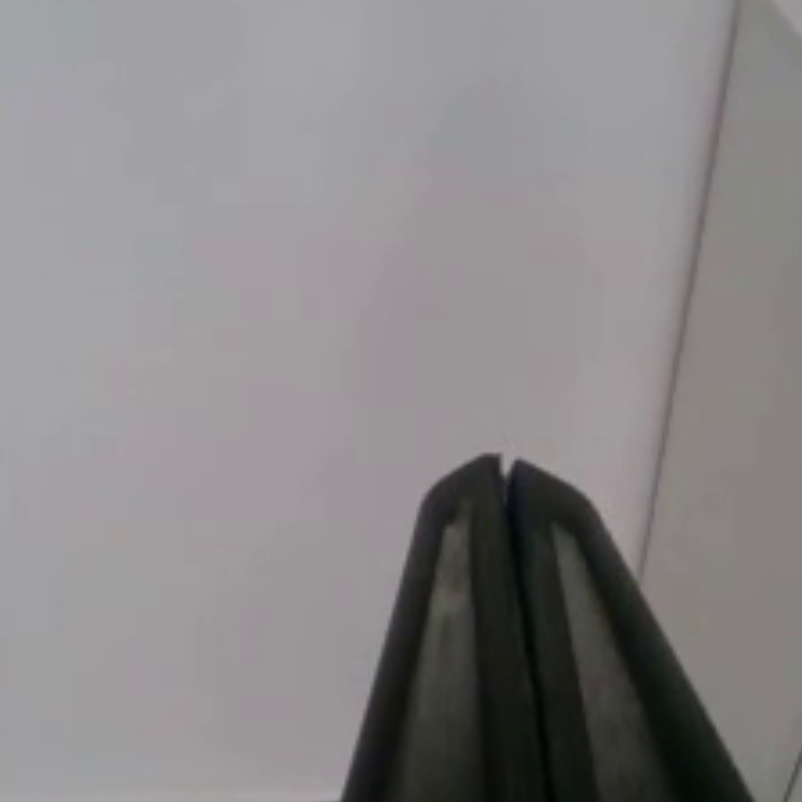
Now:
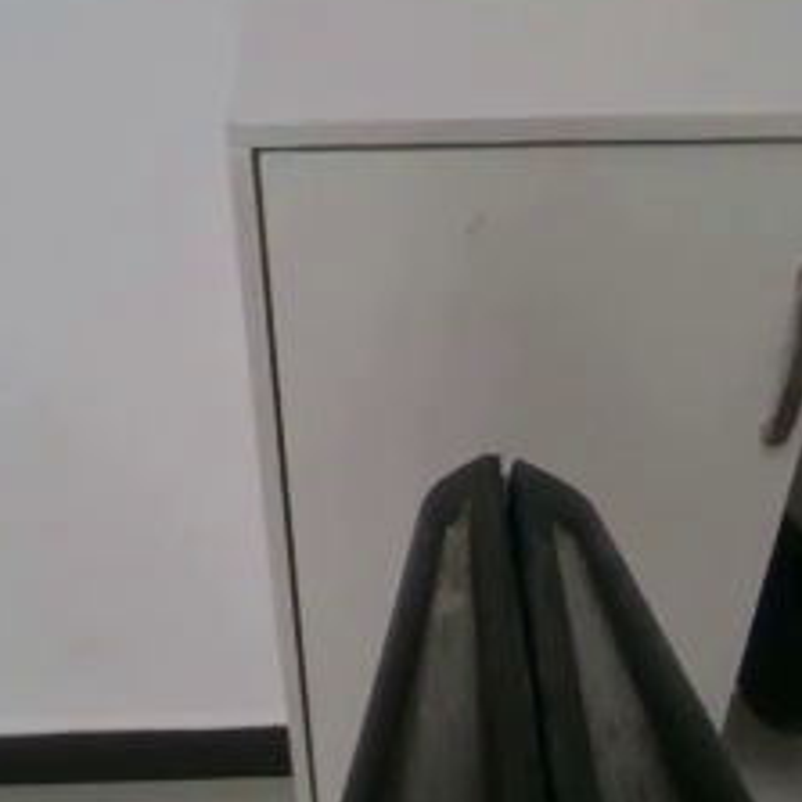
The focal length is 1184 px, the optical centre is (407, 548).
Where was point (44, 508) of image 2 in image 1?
[362, 578]
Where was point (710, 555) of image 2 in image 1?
out of view
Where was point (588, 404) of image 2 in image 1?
out of view
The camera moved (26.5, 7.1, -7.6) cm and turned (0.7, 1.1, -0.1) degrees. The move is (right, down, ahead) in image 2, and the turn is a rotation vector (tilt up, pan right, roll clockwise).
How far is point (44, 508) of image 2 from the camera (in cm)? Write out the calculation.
In image 1: (362, 578)
Lens distortion: small
With the camera's turn undone = (362, 578) rotated by (-0.7, -1.1, 0.1) degrees = (339, 592)
Disparity in x = 339 - 44 = 295 px
Pixels from centre = 339 - 407 = -68 px
Depth = (focal length × move right - pixels from centre × move ahead) / disparity = (1184 × 26.5 - (-68) × (-7.6)) / 295 = (31376 - 516.8) / 295 = 30859.2 / 295 = 104.6 cm
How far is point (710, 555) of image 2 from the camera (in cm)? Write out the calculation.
In image 1: out of view, so can't triangulate
Estimated depth ≈ 68.3 cm
